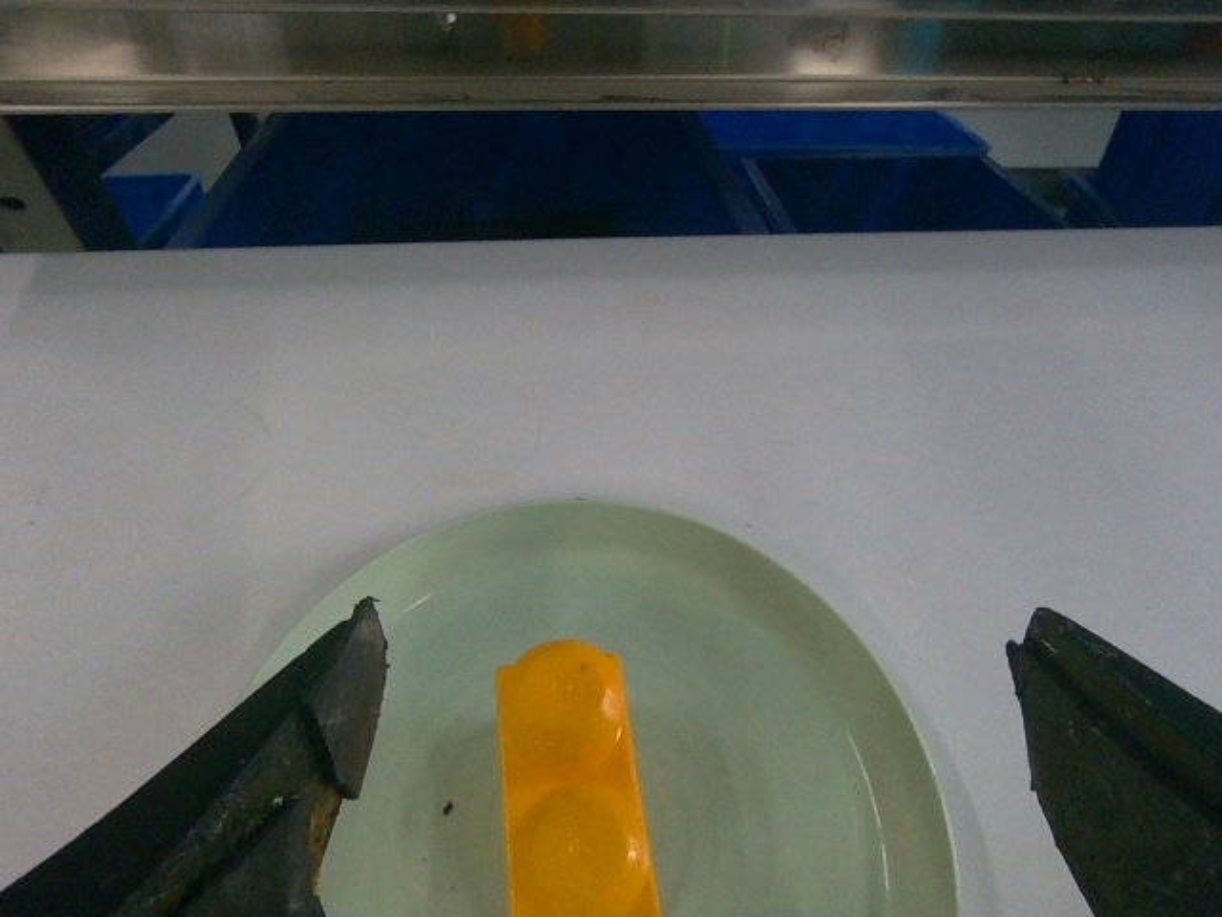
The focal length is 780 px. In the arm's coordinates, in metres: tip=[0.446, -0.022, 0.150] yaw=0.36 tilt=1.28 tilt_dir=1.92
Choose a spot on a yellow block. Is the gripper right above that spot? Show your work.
Yellow block: at (573, 784)
Going straight down, the gripper lands at: (662, 841)
Error right in the image ≈ -0.018 m
Error up in the image ≈ 0.009 m
Image right, in the arm's axes = (cos(yaw), sin(yaw)) = (cos(0.36), sin(0.36)) = (0.936, 0.352)
Image up, in the arm's axes = (-sin(yaw), cos(yaw)) = (-0.352, 0.936)
Move = error right × image right + error up × image up = -0.018 × (0.936, 0.352) + 0.009 × (-0.352, 0.936) = (-0.020, 0.002) m
New position = tip + move = (0.446, -0.022) + (-0.020, 0.002) = (0.426, -0.020) m
Distance to move = √((-0.020)² + 0.002²) = 0.02010 m
Lined up (within 0.02 m)? 0.02010 ≥ 0.02, so no
